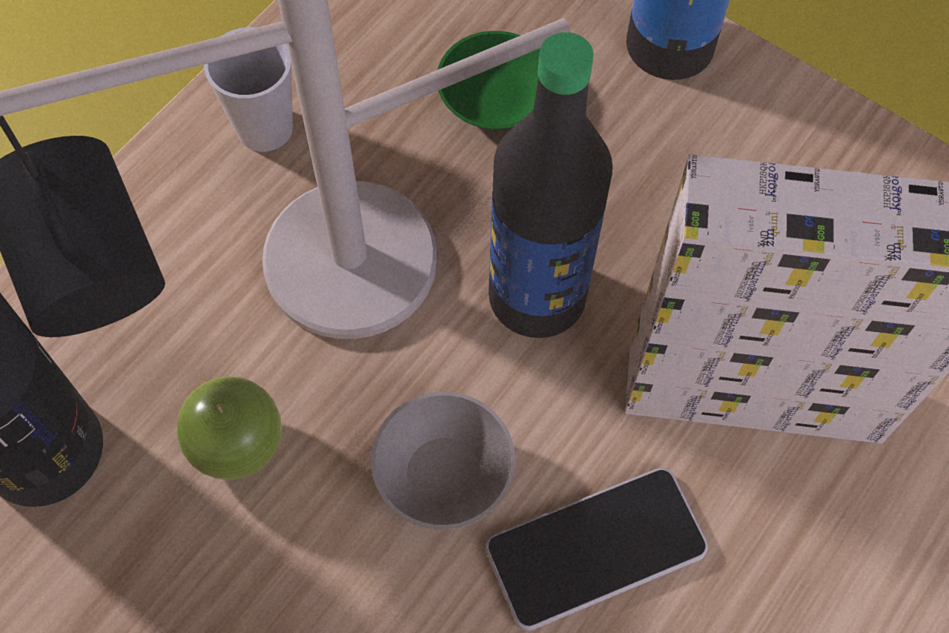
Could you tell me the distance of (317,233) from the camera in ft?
3.137

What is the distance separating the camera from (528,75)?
40.50 inches

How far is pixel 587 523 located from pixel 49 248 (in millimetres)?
404

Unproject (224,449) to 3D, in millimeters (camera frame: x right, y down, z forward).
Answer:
(-170, 90, 834)

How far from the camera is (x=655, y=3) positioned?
96.4 centimetres

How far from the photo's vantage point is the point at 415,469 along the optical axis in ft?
2.907

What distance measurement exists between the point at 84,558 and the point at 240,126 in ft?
1.142

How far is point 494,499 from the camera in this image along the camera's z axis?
0.854 m

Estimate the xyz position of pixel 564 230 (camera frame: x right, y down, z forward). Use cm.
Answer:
(5.7, -5.5, 78.3)

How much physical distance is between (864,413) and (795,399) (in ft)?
0.171

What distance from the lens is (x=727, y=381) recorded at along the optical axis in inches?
32.73

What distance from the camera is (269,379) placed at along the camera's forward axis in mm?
919

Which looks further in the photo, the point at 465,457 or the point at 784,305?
the point at 465,457

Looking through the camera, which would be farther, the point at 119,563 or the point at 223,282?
the point at 223,282

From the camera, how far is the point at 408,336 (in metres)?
0.935

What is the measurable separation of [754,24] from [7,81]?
112.9 cm

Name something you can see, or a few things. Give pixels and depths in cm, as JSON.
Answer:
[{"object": "bottle", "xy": [549, 199], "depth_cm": 75.7}]

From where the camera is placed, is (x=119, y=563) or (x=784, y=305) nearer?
(x=784, y=305)
